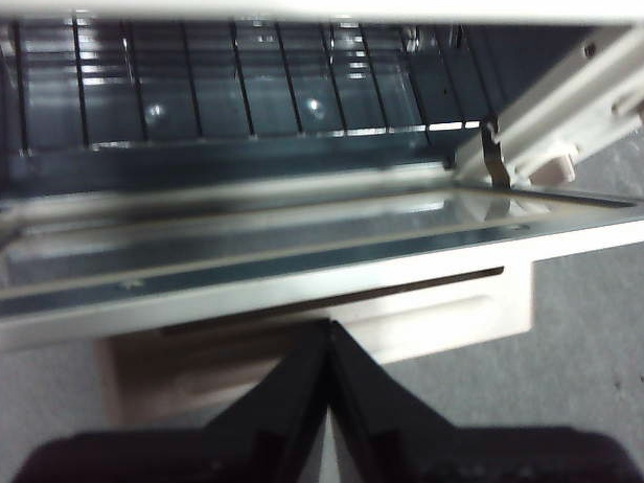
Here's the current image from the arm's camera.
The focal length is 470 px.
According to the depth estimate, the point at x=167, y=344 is 6.7 inches from the camera.
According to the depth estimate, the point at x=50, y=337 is 4.1 inches from the camera.
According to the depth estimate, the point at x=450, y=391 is 12.1 inches from the camera.
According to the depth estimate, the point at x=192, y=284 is 4.5 inches from the camera.
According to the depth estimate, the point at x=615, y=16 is 5.5 inches from the camera.
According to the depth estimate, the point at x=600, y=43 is 6.7 inches from the camera.
